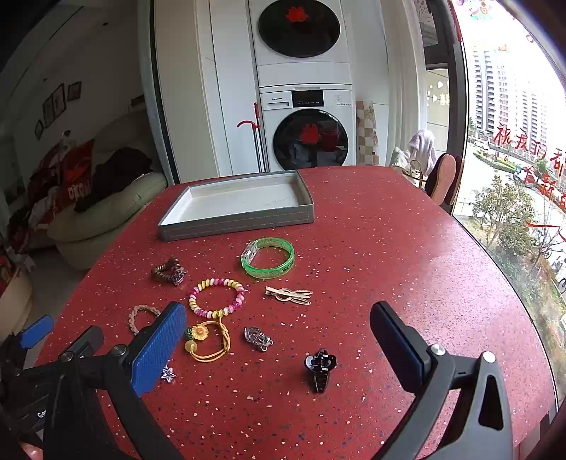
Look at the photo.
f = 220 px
pixel 367,334 z-depth (m): 0.196
depth to pixel 398,191 (m): 0.462
front-most of pixel 414,177, pixel 230,90: pixel 414,177
camera range to pixel 128,142 (m): 1.252
pixel 154,256 depth from viewpoint (m): 0.351
range to pixel 370,215 (m): 0.384
